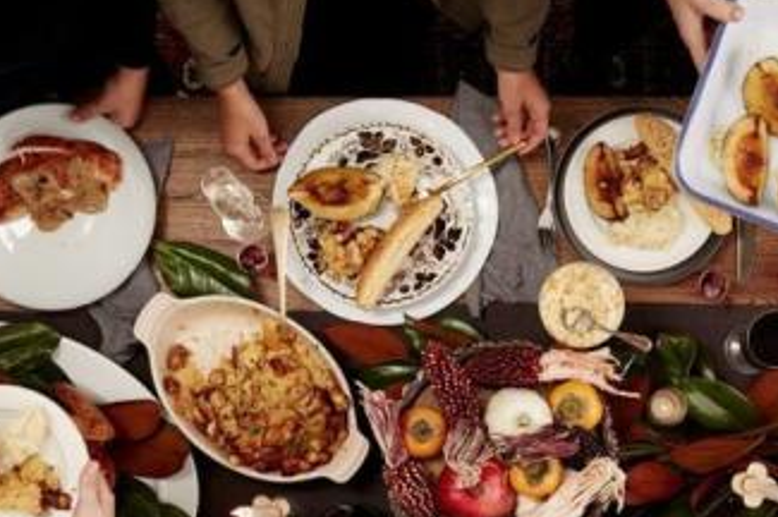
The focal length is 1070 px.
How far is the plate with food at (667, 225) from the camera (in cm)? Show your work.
Edges: (600, 116), (665, 283)
Real size across the line of sight ≈ 26.4 cm
Apparent size = √((665 - 600)² + (283 - 116)²) = 179 px
Distance from the camera = focal length × real size / apparent size = 1070 × 26.4 / 179 = 157.8 cm
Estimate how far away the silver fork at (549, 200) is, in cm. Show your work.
Edges: (552, 128), (549, 252)
Real size across the line of sight ≈ 18.5 cm
Apparent size = √((552 - 549)² + (252 - 128)²) = 124 px
Distance from the camera = focal length × real size / apparent size = 1070 × 18.5 / 124 = 159.6 cm
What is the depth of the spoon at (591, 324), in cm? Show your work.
Edges: (561, 314), (653, 345)
Real size across the line of sight ≈ 13.5 cm
Apparent size = √((653 - 561)² + (345 - 314)²) = 97 px
Distance from the camera = focal length × real size / apparent size = 1070 × 13.5 / 97 = 148.9 cm
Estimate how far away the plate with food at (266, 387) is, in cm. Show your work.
Edges: (139, 314), (365, 464)
Real size across the line of sight ≈ 37.2 cm
Apparent size = √((365 - 139)² + (464 - 314)²) = 271 px
Distance from the camera = focal length × real size / apparent size = 1070 × 37.2 / 271 = 146.9 cm
